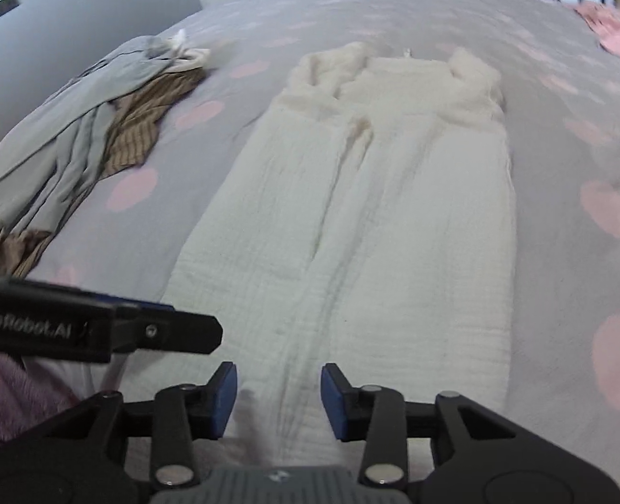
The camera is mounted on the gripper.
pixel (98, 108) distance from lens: 430 mm
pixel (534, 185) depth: 275 mm
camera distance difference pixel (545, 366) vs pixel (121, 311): 55 mm
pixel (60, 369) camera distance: 230 mm
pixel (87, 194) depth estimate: 390 mm
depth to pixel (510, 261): 210 mm
